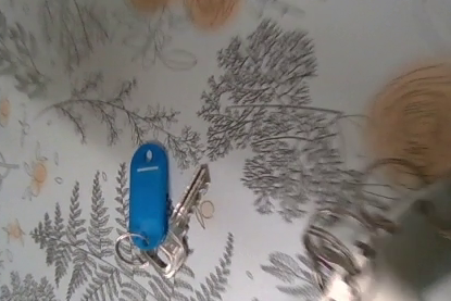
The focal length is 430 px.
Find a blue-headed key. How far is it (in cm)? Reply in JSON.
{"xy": [149, 189], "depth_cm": 19.3}
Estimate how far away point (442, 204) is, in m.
0.130
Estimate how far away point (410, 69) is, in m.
0.135
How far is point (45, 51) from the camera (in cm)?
24.4
